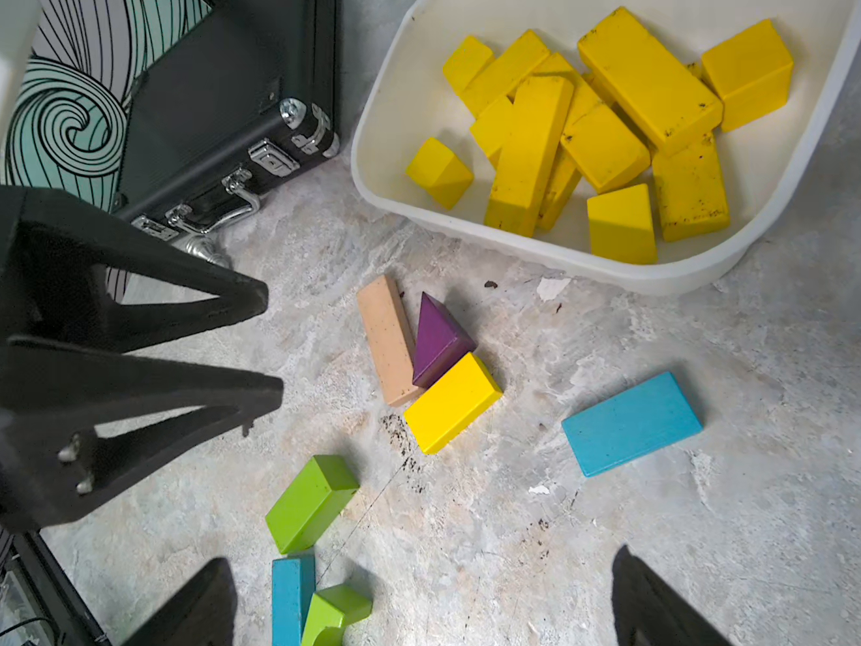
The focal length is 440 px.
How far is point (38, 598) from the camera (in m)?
0.507
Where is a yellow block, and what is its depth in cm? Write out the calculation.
Pixel: (464, 391)
Opposite edges: (415, 437), (487, 371)
Size in the image = sqrt((487 - 415)^2 + (437 - 371)^2) = 98 px
Actual size ≈ 6.1 cm
Depth = focal length * actual size / size in the image = 440 * 6.1 / 98 = 27.4 cm
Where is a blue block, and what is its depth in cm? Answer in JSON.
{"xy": [642, 419], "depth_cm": 21.9}
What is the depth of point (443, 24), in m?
0.310
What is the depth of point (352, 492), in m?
0.312
